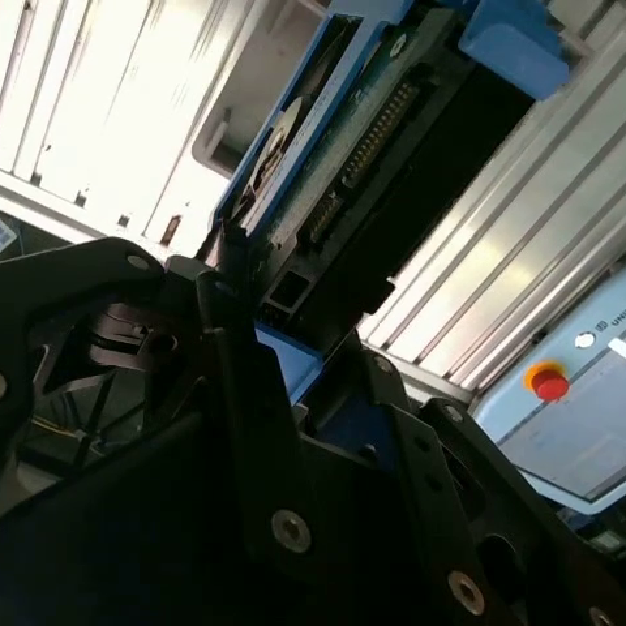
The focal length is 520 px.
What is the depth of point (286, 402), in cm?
8.7
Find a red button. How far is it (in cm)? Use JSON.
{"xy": [549, 384], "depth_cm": 47.2}
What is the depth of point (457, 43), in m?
0.097
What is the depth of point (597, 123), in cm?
40.1
